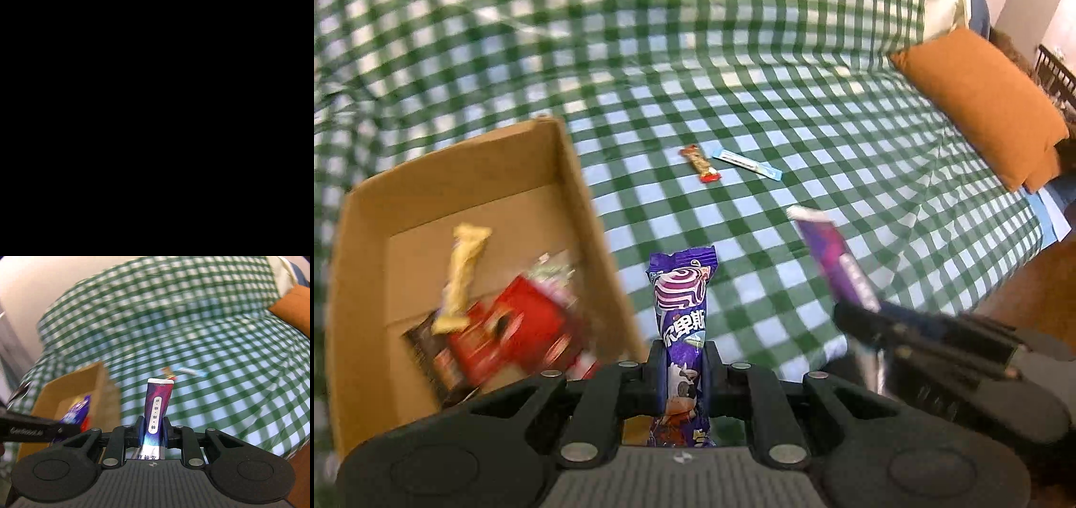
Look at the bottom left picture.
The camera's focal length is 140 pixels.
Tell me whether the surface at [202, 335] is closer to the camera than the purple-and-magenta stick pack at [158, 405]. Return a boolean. false
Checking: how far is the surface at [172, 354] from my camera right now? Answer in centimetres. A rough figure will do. 59 centimetres
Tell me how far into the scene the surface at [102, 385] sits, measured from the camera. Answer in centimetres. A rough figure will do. 34 centimetres
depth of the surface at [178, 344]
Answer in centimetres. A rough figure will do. 62 centimetres
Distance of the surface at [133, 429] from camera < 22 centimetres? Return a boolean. true
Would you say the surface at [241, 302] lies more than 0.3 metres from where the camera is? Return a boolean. true
